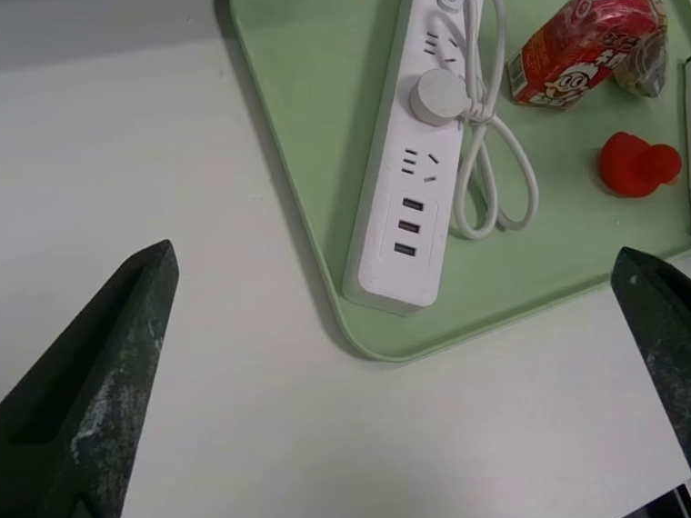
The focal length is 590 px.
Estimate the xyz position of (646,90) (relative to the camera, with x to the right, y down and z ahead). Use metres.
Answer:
(0.222, -0.124, 0.432)

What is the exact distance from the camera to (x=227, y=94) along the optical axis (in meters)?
0.360

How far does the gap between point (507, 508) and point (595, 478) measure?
6.6 centimetres

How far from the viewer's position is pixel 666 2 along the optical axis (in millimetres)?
493

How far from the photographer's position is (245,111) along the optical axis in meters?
0.361

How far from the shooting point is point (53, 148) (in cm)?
32.3

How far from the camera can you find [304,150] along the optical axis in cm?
36.1

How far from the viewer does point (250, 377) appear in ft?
1.051

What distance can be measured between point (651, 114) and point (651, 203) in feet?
0.248

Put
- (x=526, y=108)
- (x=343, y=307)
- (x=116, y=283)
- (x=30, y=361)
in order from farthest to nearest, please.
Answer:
(x=526, y=108) → (x=343, y=307) → (x=30, y=361) → (x=116, y=283)

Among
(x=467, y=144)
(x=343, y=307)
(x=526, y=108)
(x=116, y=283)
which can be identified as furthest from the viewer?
(x=526, y=108)

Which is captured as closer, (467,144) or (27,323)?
(27,323)

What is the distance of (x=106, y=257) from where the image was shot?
31.6 cm

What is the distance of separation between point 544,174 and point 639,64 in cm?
11.0

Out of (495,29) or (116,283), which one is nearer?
(116,283)

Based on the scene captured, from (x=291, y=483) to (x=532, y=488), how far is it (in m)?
0.149

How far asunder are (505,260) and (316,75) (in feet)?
0.556

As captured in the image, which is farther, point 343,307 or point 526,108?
point 526,108

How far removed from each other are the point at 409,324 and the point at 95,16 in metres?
0.260

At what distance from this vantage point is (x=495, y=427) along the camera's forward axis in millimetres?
353

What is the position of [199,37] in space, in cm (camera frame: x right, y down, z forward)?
(-8.9, -13.5, 36.5)

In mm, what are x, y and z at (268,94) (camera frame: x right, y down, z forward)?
(-47, -101, 364)

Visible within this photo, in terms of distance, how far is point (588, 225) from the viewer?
409mm
